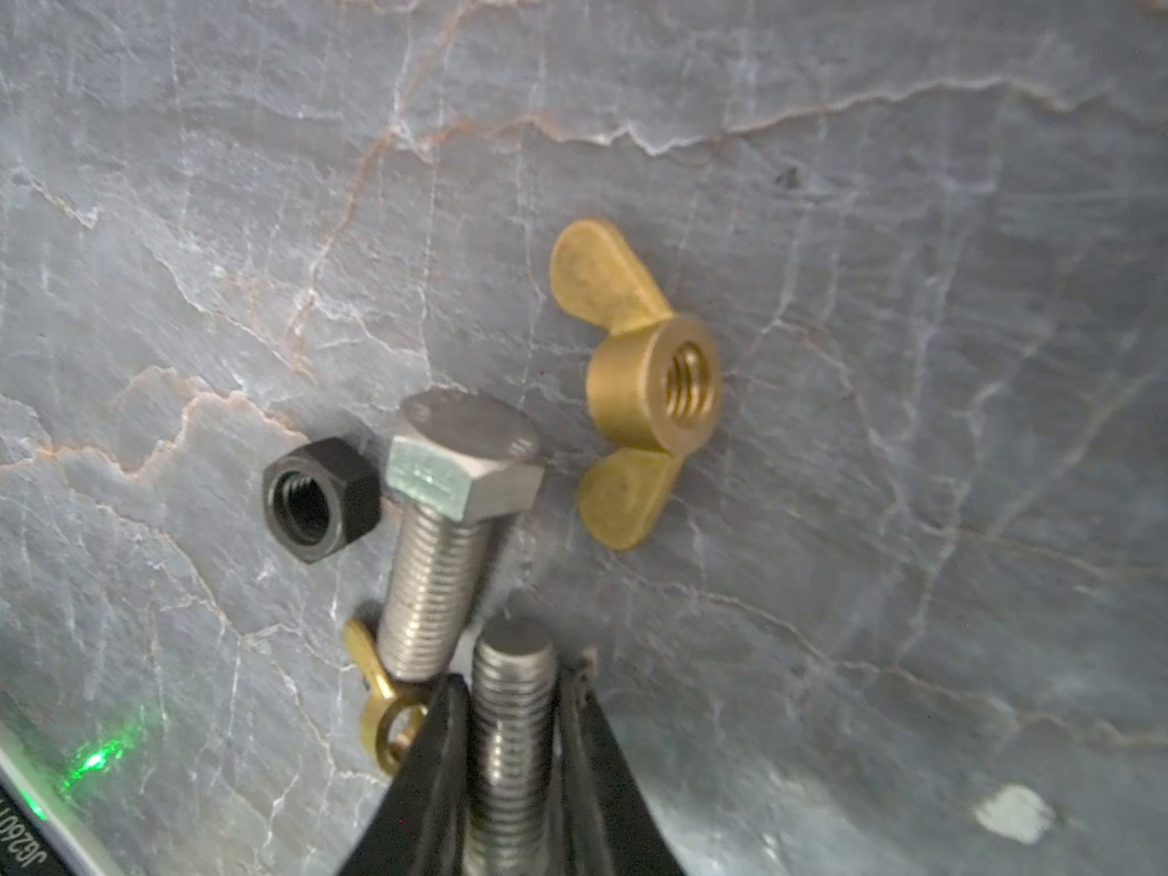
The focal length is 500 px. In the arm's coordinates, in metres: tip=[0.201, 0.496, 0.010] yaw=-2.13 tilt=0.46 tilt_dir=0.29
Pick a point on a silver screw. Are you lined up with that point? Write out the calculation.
Silver screw: pixel (513, 658)
Going straight down, the gripper lands at: (508, 703)
Offset right in the image ≈ 0.004 m
Offset up in the image ≈ 0.016 m
Image right, in the arm's axes = (cos(yaw), sin(yaw)) = (cos(-2.13), sin(-2.13)) = (-0.531, -0.848)
Image up, in the arm's axes = (-sin(yaw), cos(yaw)) = (0.848, -0.531)
Move = offset right · image right + offset up · image up = 0.004 · (-0.531, -0.848) + 0.016 · (0.848, -0.531) = (0.011, -0.012) m
New position = tip + move = (0.201, 0.496) + (0.011, -0.012) = (0.212, 0.484) m
Distance to move = √(0.011² + (-0.012)²) = 0.016 m
Lined up (within 0.02 m)? 0.016 < 0.02, so yes
